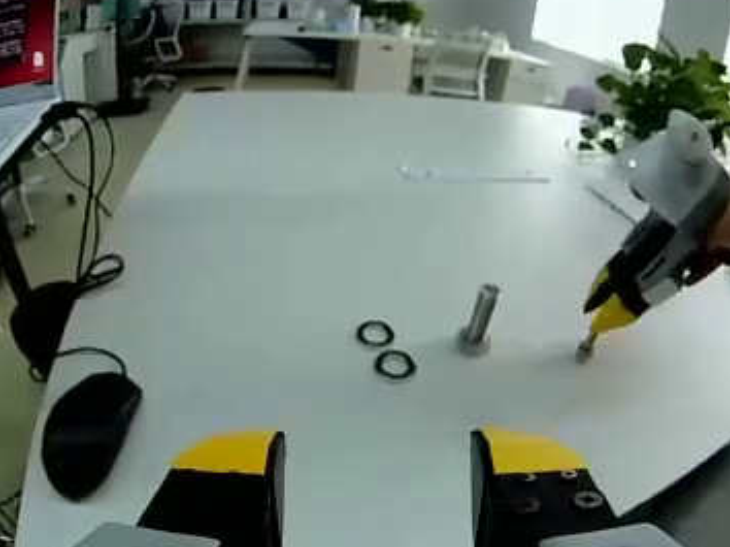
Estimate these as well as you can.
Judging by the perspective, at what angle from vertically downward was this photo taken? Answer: about 54°
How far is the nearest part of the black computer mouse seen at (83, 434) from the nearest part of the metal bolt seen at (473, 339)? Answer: about 280 millimeters
